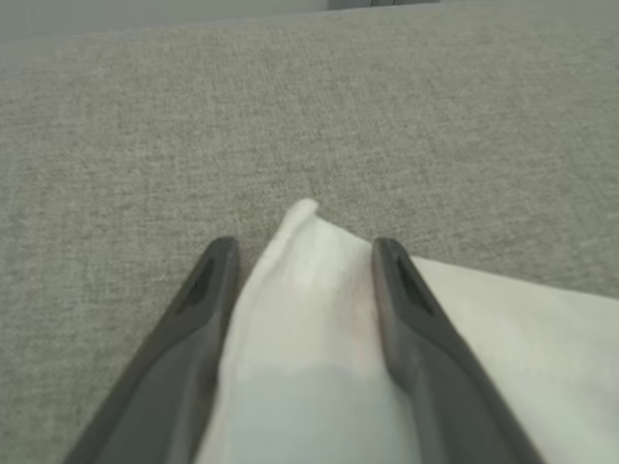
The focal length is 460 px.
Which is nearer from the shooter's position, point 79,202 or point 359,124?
point 79,202

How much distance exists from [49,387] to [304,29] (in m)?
0.110

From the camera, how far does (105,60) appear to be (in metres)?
0.116

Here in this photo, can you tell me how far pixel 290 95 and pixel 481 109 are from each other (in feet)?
0.162

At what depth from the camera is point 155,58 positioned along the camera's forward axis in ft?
0.386

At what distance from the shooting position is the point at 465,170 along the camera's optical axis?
109 mm

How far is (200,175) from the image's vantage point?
100mm

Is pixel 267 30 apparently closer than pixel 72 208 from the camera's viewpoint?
No

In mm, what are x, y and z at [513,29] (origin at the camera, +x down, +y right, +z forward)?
(-61, 61, 136)

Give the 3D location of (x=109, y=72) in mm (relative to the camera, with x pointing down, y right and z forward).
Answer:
(-41, -51, 114)

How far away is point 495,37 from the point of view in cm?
13.3

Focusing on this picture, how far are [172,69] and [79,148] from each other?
3.3 centimetres

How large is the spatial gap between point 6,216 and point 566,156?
0.127 metres

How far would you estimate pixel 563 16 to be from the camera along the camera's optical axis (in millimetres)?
141

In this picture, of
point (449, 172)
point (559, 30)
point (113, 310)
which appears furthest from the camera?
point (559, 30)

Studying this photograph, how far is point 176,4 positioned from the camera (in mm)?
431

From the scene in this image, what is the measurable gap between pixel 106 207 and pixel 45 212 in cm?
1.2

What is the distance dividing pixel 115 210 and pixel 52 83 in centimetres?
4.5

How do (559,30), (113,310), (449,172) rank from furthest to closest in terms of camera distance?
(559,30) → (449,172) → (113,310)

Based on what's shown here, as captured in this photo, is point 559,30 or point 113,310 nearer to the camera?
point 113,310

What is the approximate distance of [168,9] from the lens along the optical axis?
1.428 ft

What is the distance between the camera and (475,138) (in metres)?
0.113

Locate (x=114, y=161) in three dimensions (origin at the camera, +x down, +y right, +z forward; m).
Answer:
(-0.016, -0.043, 0.099)
